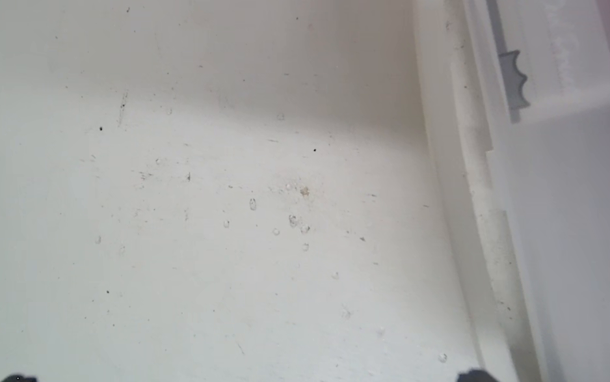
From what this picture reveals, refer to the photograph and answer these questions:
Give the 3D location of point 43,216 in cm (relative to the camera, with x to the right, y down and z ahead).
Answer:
(-14.9, 1.3, 23.3)

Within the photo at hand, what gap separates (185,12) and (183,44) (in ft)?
0.06

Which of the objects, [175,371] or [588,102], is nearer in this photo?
[588,102]

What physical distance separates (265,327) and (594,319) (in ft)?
0.49

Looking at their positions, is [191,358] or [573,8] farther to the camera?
[191,358]

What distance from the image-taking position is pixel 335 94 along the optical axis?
0.731ft

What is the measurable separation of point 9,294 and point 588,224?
0.30m

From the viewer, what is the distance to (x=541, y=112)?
0.22 meters

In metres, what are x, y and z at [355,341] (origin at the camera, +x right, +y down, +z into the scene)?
(0.023, 0.068, 0.228)

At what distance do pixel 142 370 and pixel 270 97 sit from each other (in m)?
0.15

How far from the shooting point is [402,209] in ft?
0.73

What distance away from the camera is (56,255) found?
0.23 meters

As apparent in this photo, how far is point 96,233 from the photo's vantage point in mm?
232

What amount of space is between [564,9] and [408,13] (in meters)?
0.07

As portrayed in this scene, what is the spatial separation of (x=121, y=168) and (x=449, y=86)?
0.17 meters

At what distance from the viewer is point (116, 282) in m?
0.23

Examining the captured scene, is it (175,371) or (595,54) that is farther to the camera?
(175,371)

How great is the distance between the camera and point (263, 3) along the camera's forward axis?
0.22 metres

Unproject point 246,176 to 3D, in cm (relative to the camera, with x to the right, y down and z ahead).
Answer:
(-3.2, -0.8, 22.7)

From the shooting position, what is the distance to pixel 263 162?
8.90 inches

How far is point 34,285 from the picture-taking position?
235mm
